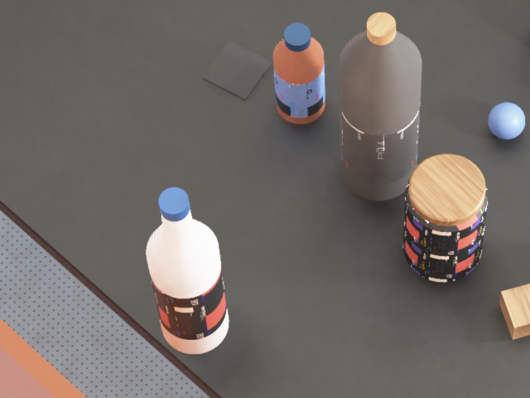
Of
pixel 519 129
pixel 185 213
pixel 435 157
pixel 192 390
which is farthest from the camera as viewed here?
pixel 192 390

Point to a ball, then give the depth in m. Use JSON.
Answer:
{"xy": [506, 120], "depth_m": 2.378}

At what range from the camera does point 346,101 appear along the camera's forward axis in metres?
2.219

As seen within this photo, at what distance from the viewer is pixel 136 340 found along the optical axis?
10.501 feet

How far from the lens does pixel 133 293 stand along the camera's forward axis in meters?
2.341

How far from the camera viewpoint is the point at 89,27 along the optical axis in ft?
8.222

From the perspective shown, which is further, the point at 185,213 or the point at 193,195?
the point at 193,195

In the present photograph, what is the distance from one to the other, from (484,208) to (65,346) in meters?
1.141

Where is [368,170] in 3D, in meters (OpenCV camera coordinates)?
(0.116, -0.032, 2.321)

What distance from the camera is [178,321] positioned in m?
2.227

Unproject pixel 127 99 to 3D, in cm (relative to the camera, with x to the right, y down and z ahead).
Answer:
(-16.3, -11.9, 245.8)

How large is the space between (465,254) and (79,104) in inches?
19.99

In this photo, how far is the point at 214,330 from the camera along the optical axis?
7.440 ft

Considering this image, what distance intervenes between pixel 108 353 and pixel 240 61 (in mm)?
852

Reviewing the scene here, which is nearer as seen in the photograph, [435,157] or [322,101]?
[435,157]

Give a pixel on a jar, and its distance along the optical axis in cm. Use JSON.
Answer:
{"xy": [445, 217], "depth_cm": 219.9}

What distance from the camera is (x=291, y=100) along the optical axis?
238.7cm

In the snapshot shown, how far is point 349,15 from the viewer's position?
98.39 inches

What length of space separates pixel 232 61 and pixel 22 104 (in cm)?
25.5
